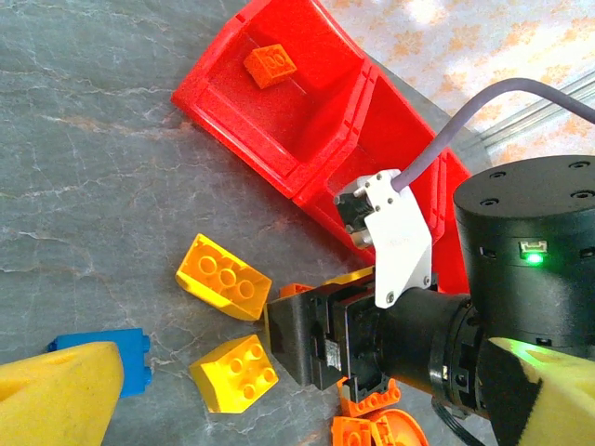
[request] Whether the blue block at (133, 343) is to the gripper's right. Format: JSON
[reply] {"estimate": false}
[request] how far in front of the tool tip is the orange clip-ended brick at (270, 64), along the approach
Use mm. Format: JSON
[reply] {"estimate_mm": 324}
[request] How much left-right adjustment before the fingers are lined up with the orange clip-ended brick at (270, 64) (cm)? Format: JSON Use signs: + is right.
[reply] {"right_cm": -2.9}
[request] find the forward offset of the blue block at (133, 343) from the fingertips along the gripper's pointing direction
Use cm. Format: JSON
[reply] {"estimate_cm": 6.9}
